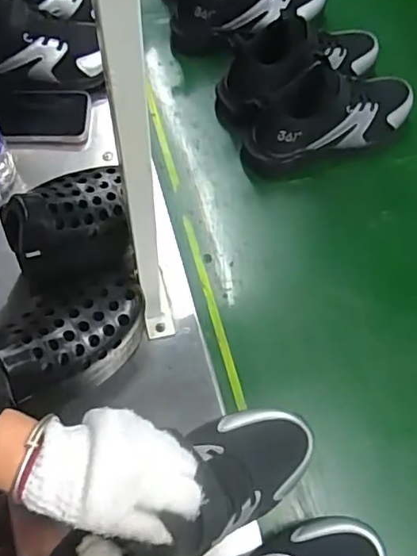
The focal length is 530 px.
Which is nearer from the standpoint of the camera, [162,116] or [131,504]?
[131,504]

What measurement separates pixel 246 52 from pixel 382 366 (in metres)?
0.433

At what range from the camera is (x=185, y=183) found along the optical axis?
0.719 meters

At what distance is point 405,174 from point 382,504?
16.64 inches

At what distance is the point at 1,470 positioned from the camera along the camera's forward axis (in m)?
0.349

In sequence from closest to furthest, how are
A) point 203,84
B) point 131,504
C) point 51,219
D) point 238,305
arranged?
point 131,504, point 51,219, point 238,305, point 203,84

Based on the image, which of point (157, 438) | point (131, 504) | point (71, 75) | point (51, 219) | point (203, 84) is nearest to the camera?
point (131, 504)

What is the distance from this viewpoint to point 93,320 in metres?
0.477

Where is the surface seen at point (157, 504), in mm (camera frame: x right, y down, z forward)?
(-36, 158, 357)

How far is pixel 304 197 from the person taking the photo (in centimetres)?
72.0

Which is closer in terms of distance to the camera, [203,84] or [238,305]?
[238,305]

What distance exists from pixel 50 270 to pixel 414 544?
464 mm

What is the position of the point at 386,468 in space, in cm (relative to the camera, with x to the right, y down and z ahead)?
(19.5, 21.0, 58.4)

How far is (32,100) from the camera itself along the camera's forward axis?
749 millimetres

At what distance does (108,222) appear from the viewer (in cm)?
48.6

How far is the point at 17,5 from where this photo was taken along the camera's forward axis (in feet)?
2.212

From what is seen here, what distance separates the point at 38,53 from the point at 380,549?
0.684m

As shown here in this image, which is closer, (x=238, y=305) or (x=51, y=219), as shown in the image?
(x=51, y=219)

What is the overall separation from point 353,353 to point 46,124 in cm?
53.8

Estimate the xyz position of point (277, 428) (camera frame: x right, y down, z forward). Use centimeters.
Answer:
(6.5, 14.5, 50.6)

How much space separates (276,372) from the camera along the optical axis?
63.4 cm

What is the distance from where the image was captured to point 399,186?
73.1 cm

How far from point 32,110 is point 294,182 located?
38.5 cm
